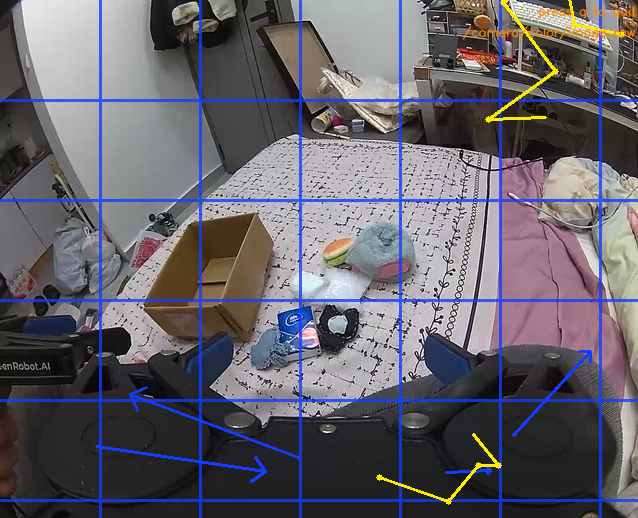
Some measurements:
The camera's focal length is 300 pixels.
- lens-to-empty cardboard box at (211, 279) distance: 0.529 m
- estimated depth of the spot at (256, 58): 1.225 m
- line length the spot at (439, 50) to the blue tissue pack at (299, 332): 0.759 m
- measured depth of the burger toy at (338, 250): 0.461 m
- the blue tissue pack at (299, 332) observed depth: 0.387 m
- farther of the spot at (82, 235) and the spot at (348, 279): the spot at (82, 235)
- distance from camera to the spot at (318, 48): 1.051 m
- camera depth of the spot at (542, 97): 0.713 m
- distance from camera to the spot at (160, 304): 0.424 m
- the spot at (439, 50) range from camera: 0.596 m
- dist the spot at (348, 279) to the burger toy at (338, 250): 0.054 m
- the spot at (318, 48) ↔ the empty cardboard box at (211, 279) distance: 1.109 m
